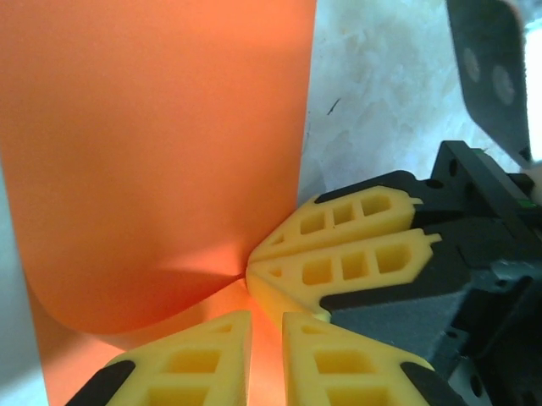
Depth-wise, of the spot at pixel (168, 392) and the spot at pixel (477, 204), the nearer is the spot at pixel (168, 392).
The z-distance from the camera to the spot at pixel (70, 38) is 7.3 centimeters.
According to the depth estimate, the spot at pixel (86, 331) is 9.1 centimeters from the camera.
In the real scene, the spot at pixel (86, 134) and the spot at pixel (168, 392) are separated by 6.0 centimeters, point to point.
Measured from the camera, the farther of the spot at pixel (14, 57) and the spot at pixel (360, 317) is the spot at pixel (360, 317).
